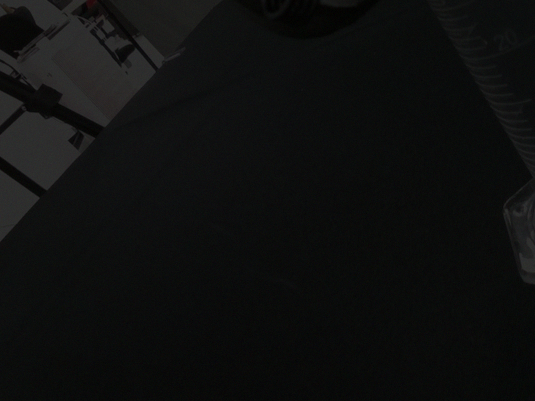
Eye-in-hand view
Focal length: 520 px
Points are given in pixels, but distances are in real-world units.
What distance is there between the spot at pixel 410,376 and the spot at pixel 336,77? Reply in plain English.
The distance separating the spot at pixel 410,376 and the spot at pixel 336,77 is roughly 268 millimetres.
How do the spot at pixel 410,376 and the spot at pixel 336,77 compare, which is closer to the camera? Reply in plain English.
Looking at the spot at pixel 410,376 and the spot at pixel 336,77, the camera sits closer to the spot at pixel 410,376.
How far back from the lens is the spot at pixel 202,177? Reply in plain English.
In camera coordinates, the spot at pixel 202,177 has a depth of 417 millimetres.
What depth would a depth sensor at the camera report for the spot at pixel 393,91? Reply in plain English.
From the viewpoint of this photo, the spot at pixel 393,91 is 337 millimetres away.
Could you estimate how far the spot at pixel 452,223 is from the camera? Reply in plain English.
Seen from the camera, the spot at pixel 452,223 lies at a depth of 226 millimetres.
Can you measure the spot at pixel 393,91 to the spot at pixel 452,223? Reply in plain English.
The spot at pixel 452,223 lies at a distance from the spot at pixel 393,91 of about 137 millimetres.
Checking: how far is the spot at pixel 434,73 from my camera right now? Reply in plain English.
The spot at pixel 434,73 has a depth from the camera of 324 millimetres.
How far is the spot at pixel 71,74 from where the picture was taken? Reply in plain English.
The spot at pixel 71,74 is at a depth of 2600 millimetres.
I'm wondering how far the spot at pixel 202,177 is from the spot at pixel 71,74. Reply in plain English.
Measured point to point, the spot at pixel 71,74 and the spot at pixel 202,177 are 2440 millimetres apart.
